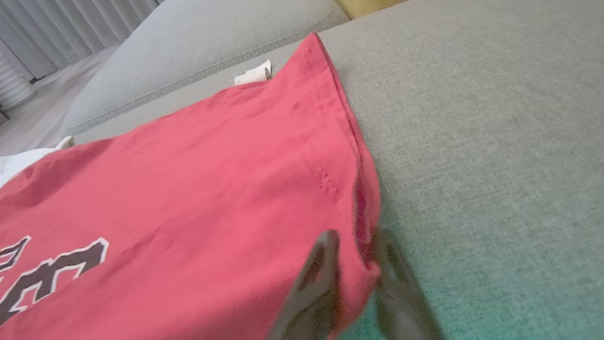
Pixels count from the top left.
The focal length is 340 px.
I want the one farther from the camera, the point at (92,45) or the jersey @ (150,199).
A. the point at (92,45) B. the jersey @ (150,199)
A. the point at (92,45)
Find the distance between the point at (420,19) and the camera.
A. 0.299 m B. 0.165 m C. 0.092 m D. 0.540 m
A. 0.299 m
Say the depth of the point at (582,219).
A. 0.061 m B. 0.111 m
B. 0.111 m
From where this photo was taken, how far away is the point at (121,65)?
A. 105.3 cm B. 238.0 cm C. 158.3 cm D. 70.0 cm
D. 70.0 cm
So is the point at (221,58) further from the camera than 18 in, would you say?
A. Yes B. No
A. Yes
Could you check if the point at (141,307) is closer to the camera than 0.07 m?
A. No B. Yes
A. No
